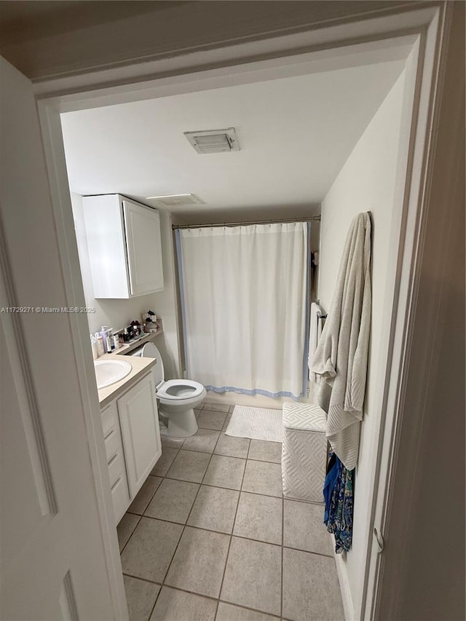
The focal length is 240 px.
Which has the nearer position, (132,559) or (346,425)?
(346,425)

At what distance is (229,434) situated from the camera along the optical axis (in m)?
2.34

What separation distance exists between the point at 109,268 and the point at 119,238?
9.9 inches

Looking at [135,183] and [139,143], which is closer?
[139,143]

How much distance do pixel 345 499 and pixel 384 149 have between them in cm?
144

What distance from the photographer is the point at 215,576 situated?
1.28 metres

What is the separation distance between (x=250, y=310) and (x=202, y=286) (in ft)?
1.94

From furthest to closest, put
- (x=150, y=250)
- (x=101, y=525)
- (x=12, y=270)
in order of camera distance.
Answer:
1. (x=150, y=250)
2. (x=101, y=525)
3. (x=12, y=270)

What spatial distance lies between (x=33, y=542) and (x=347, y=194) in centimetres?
170

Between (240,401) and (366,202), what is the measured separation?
242 cm

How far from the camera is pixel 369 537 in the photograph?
0.74 metres

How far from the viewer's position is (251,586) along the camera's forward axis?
1236mm

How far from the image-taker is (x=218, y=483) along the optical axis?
182 centimetres

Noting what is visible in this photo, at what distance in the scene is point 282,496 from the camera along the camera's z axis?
1714mm

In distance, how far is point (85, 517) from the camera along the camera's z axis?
2.26 ft

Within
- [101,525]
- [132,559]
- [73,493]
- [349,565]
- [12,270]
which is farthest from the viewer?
[132,559]

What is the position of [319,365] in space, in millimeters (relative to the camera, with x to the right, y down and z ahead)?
(405, 256, 1128)

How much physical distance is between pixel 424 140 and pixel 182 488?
7.34 feet

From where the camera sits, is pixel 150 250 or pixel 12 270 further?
pixel 150 250

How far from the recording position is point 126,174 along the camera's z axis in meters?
1.43

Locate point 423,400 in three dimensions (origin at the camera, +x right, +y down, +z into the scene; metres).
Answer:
(0.44, 0.21, 0.55)

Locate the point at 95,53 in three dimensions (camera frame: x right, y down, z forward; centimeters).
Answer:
(-28, -53, 49)

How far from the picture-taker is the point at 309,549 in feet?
4.56
